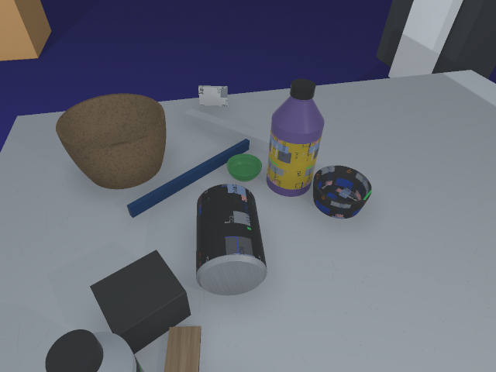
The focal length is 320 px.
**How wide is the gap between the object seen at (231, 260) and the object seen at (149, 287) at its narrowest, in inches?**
0.7

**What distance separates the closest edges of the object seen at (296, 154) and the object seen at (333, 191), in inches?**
0.2

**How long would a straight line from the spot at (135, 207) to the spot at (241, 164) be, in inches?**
7.0

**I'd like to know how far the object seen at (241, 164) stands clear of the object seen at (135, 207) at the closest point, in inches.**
0.5

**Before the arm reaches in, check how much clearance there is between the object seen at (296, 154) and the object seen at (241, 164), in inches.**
0.3

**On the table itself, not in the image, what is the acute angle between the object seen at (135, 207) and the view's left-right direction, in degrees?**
45

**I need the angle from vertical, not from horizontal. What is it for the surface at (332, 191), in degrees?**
90

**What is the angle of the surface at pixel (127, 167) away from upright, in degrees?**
10

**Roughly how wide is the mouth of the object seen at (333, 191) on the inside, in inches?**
2.8

